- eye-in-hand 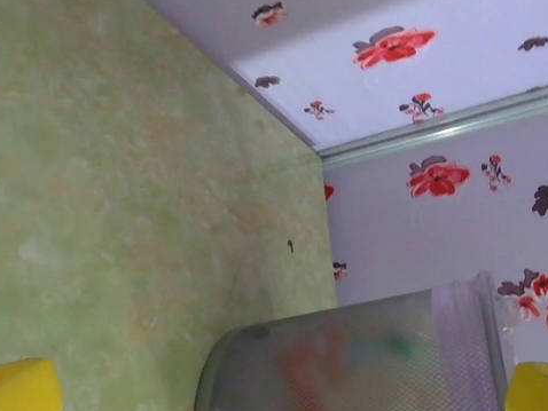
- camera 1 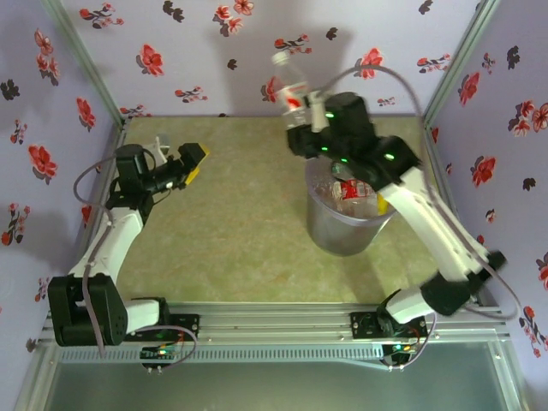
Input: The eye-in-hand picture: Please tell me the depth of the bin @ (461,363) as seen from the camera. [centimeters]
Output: roughly 26.2 cm
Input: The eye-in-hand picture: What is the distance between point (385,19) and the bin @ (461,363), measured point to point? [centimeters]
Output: roughly 48.7 cm
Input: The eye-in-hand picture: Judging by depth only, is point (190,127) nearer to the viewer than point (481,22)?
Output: yes
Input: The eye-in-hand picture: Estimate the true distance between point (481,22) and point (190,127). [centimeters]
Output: roughly 43.2 cm
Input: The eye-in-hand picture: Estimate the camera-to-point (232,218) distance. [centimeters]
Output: roughly 57.3 cm
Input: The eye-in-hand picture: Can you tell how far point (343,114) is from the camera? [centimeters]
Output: roughly 83.8 cm
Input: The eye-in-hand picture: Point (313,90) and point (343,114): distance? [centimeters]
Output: roughly 10.7 cm
